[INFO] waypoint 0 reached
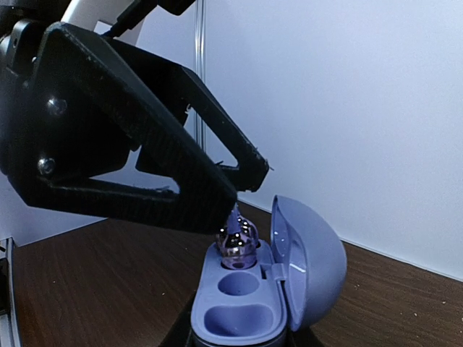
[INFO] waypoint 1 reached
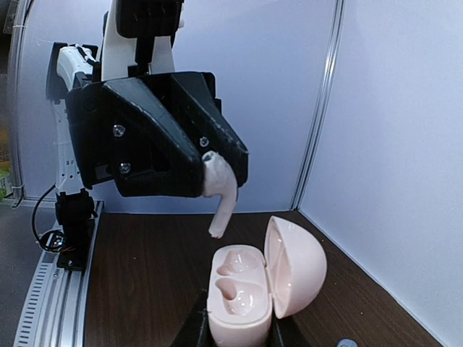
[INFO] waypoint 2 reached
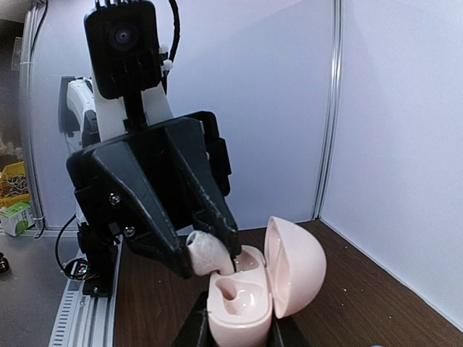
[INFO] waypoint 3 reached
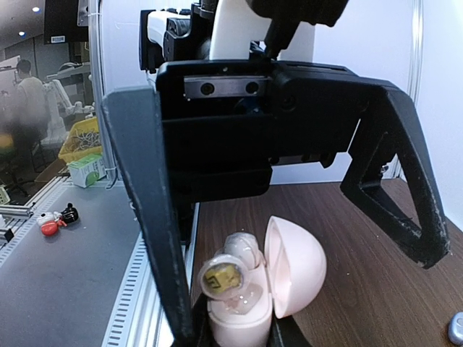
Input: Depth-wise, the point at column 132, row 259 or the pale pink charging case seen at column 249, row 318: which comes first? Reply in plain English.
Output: Pretty sure it's the pale pink charging case seen at column 249, row 318.
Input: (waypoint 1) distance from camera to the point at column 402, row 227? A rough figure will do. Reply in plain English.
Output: It's about 54 cm away.
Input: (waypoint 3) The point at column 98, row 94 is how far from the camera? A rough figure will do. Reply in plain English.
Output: About 62 cm.
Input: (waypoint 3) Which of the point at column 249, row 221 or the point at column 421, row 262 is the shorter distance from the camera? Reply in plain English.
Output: The point at column 421, row 262 is nearer.
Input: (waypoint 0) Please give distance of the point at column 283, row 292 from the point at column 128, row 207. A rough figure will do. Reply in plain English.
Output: Roughly 6 cm.
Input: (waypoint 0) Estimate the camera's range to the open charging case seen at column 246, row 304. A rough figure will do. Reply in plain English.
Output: I'd estimate 6 cm.
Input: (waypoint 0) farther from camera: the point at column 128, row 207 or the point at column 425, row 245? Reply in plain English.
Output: That would be the point at column 425, row 245.
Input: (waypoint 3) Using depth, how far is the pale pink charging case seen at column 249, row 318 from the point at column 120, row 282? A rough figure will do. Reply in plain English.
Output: My estimate is 41 cm.
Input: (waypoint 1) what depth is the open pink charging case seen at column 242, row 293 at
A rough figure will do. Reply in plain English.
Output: 7 cm, roughly.
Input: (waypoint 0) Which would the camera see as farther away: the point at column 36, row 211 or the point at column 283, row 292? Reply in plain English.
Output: It would be the point at column 36, row 211.
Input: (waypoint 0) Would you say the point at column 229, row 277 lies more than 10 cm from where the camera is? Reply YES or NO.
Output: NO
